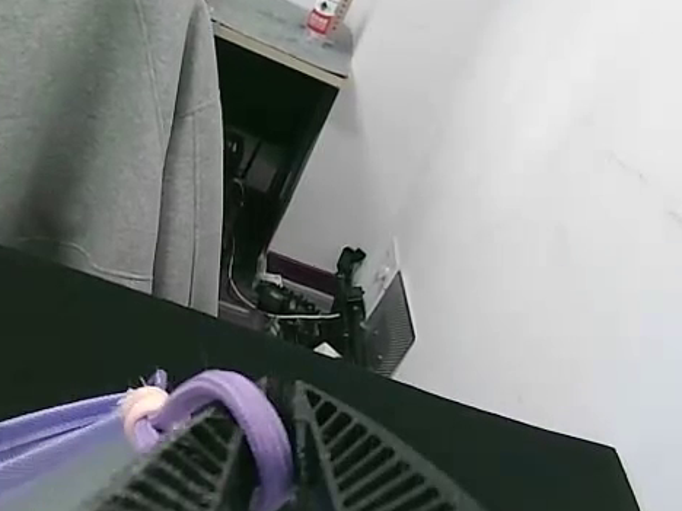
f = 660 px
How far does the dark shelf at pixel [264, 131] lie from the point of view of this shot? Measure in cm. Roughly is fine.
197 centimetres.
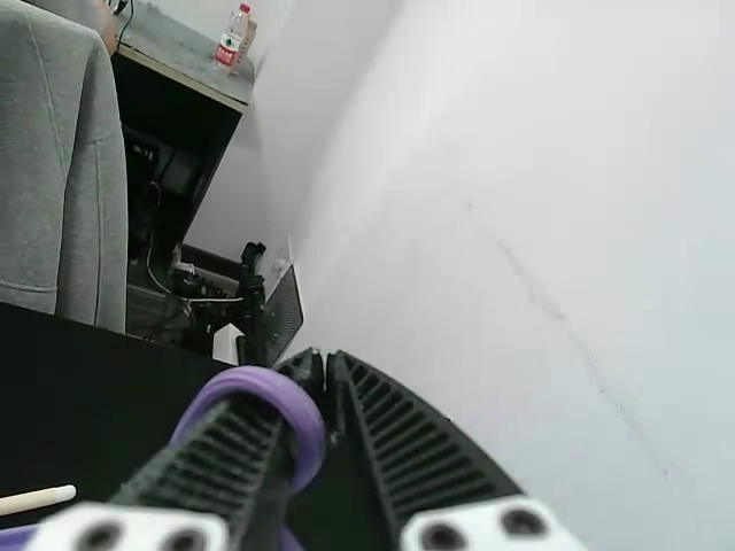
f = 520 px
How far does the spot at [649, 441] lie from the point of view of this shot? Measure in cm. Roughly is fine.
53 centimetres.
